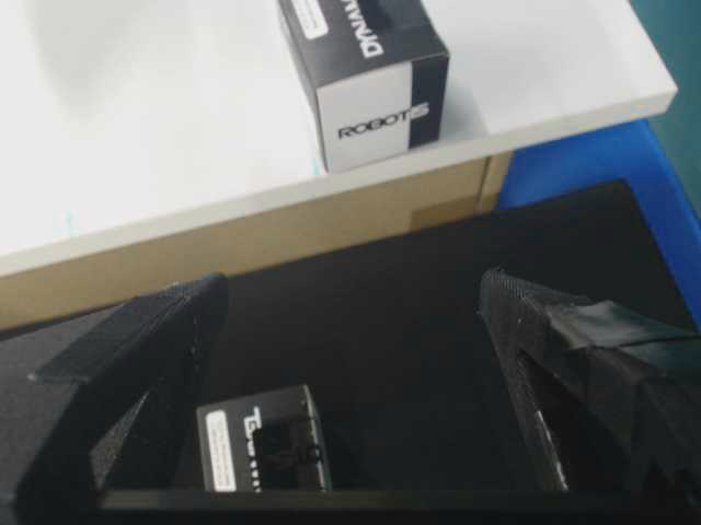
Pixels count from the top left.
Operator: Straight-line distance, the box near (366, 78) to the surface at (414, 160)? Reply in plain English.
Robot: It comes to 6.2 centimeters.
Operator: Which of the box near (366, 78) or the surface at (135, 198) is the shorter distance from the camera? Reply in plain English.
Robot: I'd say the box near (366, 78).
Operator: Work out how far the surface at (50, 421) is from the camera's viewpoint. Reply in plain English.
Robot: It's roughly 7.7 centimeters from the lens.
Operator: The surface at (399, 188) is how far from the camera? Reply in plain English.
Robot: The camera is 34.8 centimeters from the surface at (399, 188).
